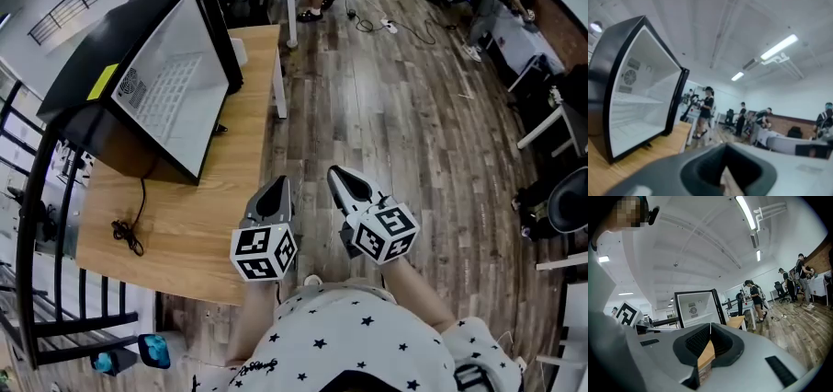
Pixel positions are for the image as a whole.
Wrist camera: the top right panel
(1) Estimate the camera's range to the spot at pixel (x=773, y=100). Answer in a sentence.
Solution: The z-distance from the camera to the spot at pixel (x=773, y=100) is 2.88 metres.
(2) What's the range from the camera to the spot at pixel (x=727, y=132)? Answer in a sentence.
Solution: Looking through the camera, the spot at pixel (x=727, y=132) is about 3.12 metres away.
(3) Say the depth of the spot at pixel (x=692, y=83). Answer in a sentence.
Solution: The spot at pixel (x=692, y=83) lies at roughly 4.91 metres from the camera.
(4) In this picture, how far from the camera is the spot at pixel (x=716, y=41)? Answer in a sentence.
Solution: The depth at the spot at pixel (x=716, y=41) is 2.78 metres.
(5) Not the pixel distance, the real one: how far is the spot at pixel (x=734, y=102) from the spot at pixel (x=773, y=100)? Answer in a sentence.
Solution: The real-world distance between the spot at pixel (x=734, y=102) and the spot at pixel (x=773, y=100) is approximately 2.47 metres.
(6) At what distance from the camera does the spot at pixel (x=686, y=34) appear? Answer in a sentence.
Solution: The range from the camera to the spot at pixel (x=686, y=34) is 2.91 metres.
(7) depth of the spot at pixel (x=734, y=102)
Answer in a sentence.
Solution: The distance between the camera and the spot at pixel (x=734, y=102) comes out to 5.02 metres.
